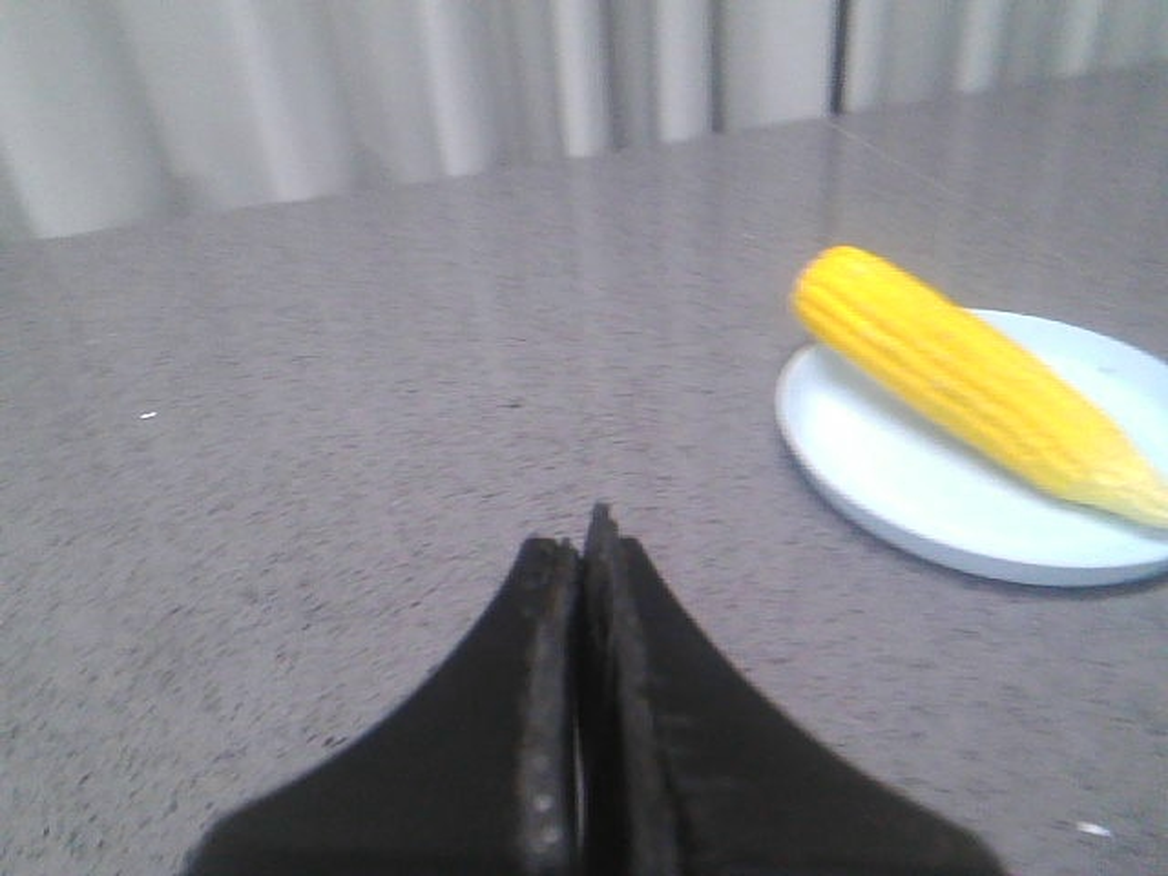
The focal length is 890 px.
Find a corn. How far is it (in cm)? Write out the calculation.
Location: (959, 373)
Endpoints: (958, 437), (1020, 347)
Size in the image = √((1020 − 958)² + (437 − 347)²) = 109 px
Real size ≈ 4.4 cm
Distance from the camera = focal length × real size ÷ size in the image = 890 × 4.4 ÷ 109 = 35.9 cm
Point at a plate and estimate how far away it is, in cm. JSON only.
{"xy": [902, 479], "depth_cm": 37.7}
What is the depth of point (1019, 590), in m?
0.33
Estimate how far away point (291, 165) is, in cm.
68.9
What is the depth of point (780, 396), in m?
0.40
